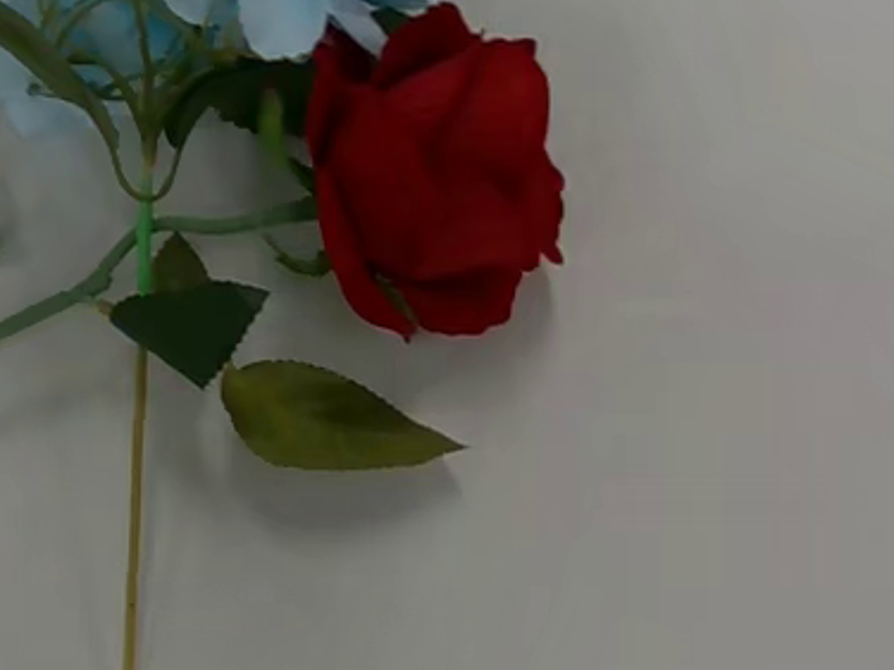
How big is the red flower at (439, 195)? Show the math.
Real size ≈ 8.6 cm
Opposite edges: (414, 19), (460, 333)
Size in pixels = √((460 − 414)² + (333 − 19)²) = 317 px
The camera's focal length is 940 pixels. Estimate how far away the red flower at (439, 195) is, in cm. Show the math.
Depth = focal length × real size ÷ size in pixels = 940 × 8.6 ÷ 317 = 25.5 cm
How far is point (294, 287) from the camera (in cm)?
31.0
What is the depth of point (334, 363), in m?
0.30
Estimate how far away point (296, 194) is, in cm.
32.1
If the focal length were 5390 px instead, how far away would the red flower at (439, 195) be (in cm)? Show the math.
Depth = focal length × real size ÷ size in pixels = 5390 × 8.6 ÷ 317 = 146.2 cm
